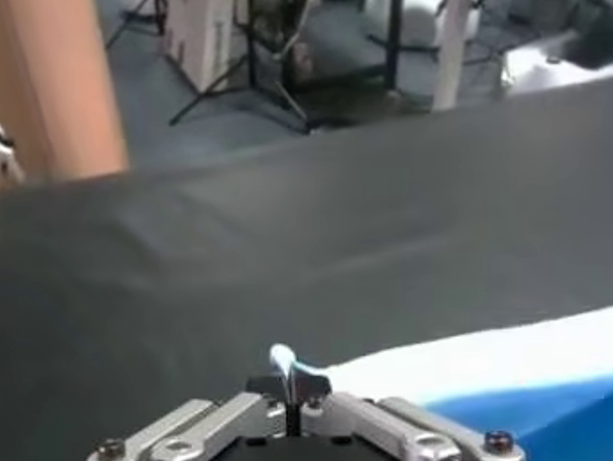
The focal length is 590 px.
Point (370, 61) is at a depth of 2.98 meters.
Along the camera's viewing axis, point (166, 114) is 2.49 meters out.
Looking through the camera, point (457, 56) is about 1.89 meters away.
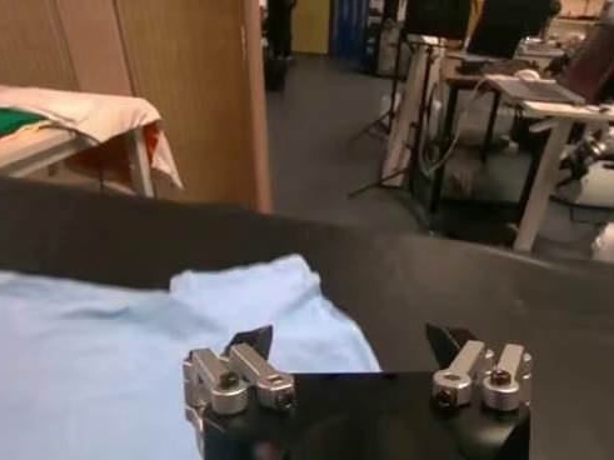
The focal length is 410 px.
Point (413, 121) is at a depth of 2.17 meters.
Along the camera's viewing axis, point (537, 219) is 1.61 meters out.
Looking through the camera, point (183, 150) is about 2.02 meters away.
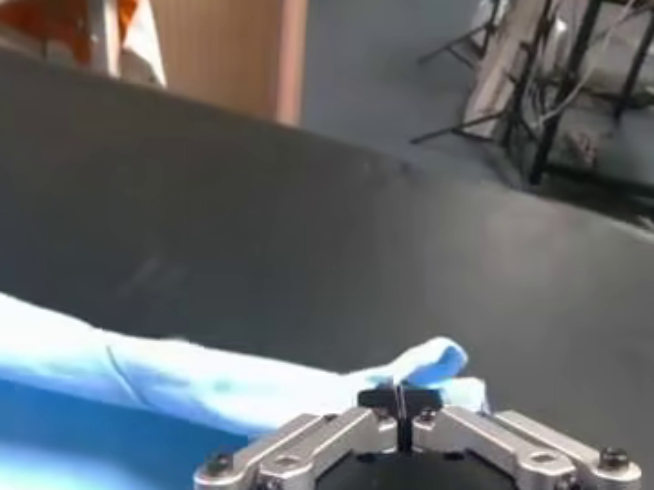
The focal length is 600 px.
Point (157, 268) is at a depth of 0.40 meters.
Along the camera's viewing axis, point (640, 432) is 0.33 meters out.
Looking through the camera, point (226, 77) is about 2.04 meters away.
